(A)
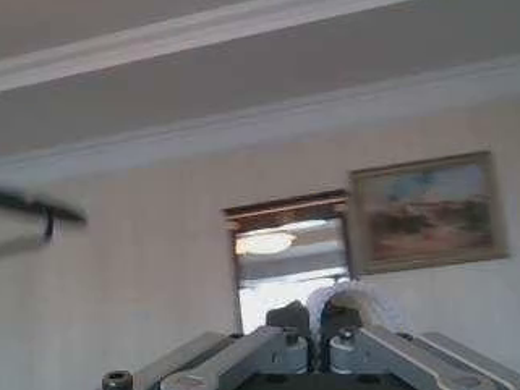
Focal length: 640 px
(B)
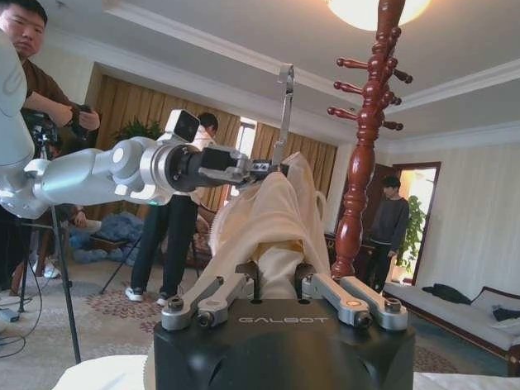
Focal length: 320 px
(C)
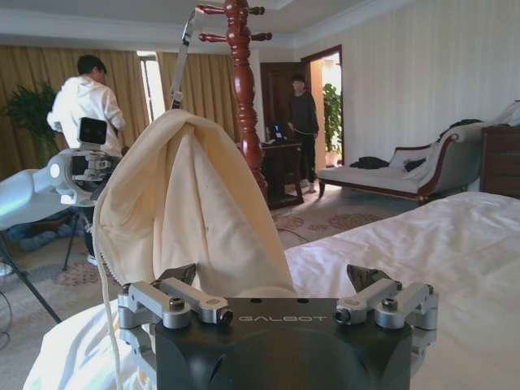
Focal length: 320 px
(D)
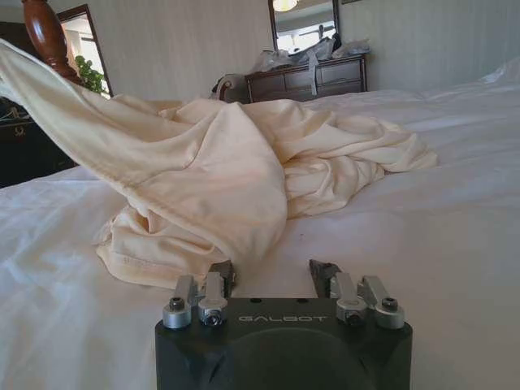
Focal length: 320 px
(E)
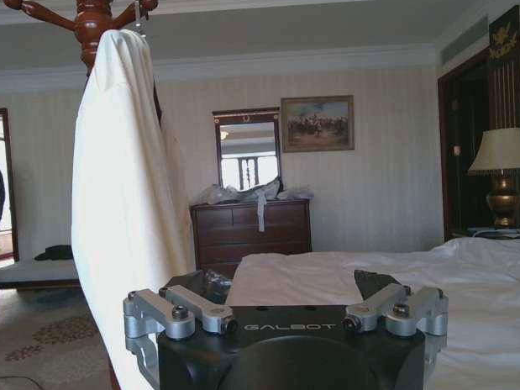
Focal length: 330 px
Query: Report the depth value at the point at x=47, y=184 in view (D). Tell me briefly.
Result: 53 cm from the camera.
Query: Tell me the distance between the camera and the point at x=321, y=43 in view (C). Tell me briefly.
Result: I'd estimate 496 cm.
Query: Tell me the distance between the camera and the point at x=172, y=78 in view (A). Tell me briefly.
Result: The depth is 340 cm.
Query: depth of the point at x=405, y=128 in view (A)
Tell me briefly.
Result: It's roughly 374 cm from the lens.
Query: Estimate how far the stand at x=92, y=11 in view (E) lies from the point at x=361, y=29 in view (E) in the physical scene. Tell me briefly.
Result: roughly 318 cm
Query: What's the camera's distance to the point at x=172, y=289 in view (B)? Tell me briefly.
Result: Roughly 258 cm from the viewpoint.
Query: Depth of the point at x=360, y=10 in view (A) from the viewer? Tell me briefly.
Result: Around 289 cm.
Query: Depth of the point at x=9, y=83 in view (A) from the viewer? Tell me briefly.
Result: Approximately 327 cm.
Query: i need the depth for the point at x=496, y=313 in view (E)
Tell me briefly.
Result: 88 cm from the camera.
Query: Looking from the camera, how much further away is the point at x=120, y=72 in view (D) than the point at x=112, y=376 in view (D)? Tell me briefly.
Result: 410 cm, approximately.
